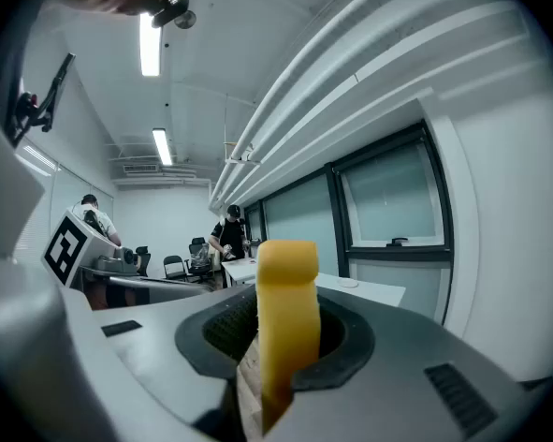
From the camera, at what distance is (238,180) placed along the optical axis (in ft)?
6.989

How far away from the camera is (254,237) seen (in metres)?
3.380

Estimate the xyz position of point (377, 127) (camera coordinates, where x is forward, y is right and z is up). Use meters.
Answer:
(0.724, 0.680, 0.623)

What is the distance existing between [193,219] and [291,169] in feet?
11.556

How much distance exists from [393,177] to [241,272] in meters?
1.657

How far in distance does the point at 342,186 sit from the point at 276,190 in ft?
3.855

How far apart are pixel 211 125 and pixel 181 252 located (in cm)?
324.8

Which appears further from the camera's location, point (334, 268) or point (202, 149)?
point (202, 149)

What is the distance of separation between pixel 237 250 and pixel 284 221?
34.58 inches

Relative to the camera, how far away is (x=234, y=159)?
143.2 cm

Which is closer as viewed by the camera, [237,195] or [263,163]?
[263,163]

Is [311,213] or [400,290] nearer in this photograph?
[400,290]

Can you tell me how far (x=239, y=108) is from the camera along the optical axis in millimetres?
1931

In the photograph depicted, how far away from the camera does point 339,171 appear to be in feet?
4.056

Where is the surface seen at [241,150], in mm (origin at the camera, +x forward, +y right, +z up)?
(1298, -346, 704)

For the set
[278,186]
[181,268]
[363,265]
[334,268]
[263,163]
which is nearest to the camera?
[363,265]

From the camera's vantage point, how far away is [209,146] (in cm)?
286.0

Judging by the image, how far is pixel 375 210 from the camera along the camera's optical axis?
1039 millimetres

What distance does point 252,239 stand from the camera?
11.364ft

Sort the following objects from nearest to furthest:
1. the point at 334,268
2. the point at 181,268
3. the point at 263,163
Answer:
the point at 334,268, the point at 263,163, the point at 181,268

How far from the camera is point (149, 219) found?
10.112ft

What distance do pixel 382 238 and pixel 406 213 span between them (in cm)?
28.0

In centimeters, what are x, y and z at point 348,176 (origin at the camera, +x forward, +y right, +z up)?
(121.9, 68.2, 41.9)
